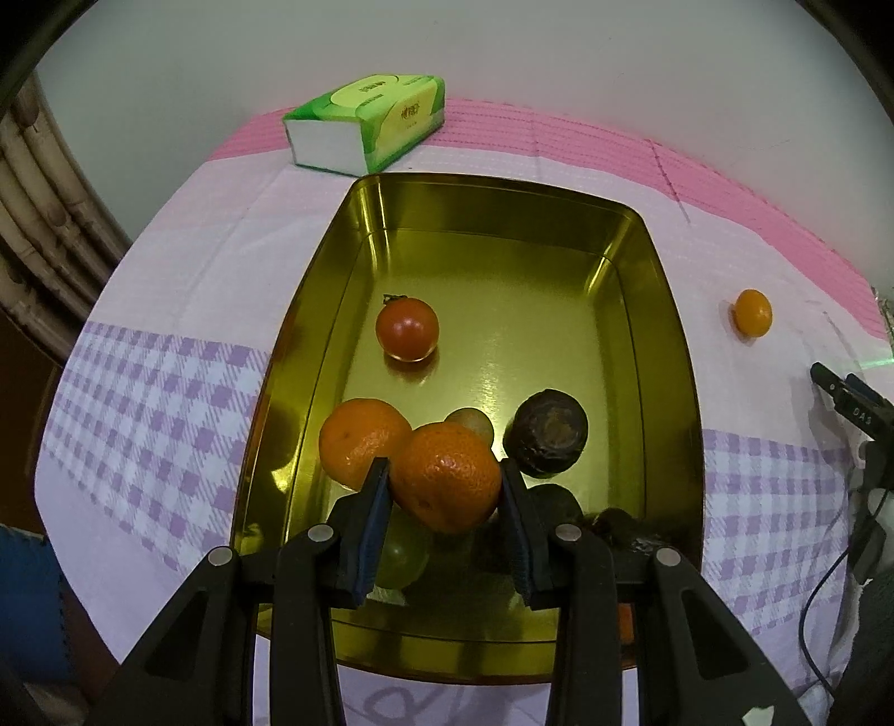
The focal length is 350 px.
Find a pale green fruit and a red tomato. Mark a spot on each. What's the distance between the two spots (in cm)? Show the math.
Pale green fruit: pixel (400, 553), depth ≈ 11.2 cm
Red tomato: pixel (407, 328), depth ≈ 15.5 cm
Offset in the image plane ≈ 8.5 cm
Depth offset = 15.5 − 11.2 = 4.3 cm
Distance = √(offset in the image plane² + depth offset²) = √(8.5² + 4.3²) = 9.5 cm
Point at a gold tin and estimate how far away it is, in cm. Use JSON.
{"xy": [668, 335], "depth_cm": 14.1}
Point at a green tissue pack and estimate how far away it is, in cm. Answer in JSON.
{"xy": [369, 120], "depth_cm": 20.3}
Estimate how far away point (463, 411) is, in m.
0.146
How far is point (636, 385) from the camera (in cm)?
17.1
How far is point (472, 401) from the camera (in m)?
0.167
